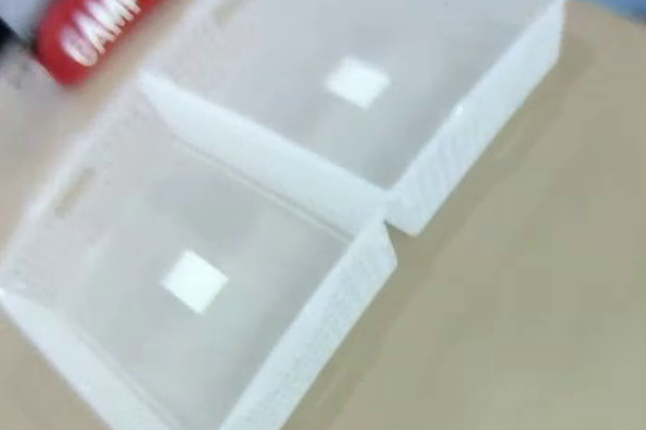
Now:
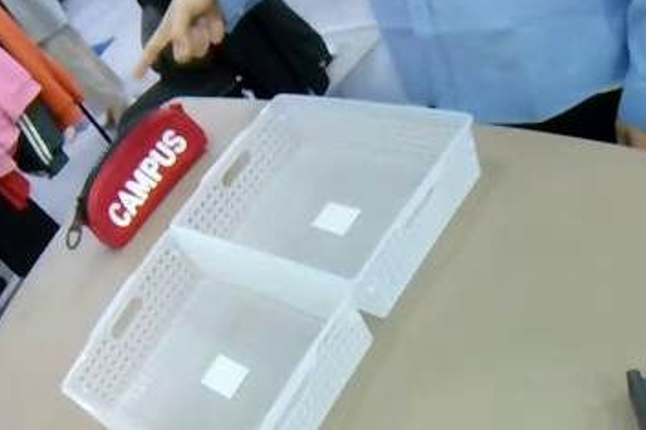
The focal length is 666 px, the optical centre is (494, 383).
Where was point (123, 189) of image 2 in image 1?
[88, 17]
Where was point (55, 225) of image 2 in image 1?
[19, 43]
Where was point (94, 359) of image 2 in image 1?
[31, 247]
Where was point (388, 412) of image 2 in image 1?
[414, 370]
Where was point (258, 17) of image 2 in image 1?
out of view
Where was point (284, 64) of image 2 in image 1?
out of view
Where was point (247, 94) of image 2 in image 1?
out of view
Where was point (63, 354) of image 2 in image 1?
out of view
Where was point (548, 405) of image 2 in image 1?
[626, 398]
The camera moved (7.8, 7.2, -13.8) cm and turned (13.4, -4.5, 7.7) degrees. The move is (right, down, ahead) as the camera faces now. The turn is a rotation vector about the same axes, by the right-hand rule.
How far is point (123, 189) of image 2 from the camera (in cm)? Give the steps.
Match in image 1: (88, 17)
Lens distortion: too large to triangulate
Estimated depth ≈ 77.6 cm
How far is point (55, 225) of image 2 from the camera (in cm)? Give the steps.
Match in image 1: (19, 43)
Lens distortion: too large to triangulate
Estimated depth ≈ 178.1 cm
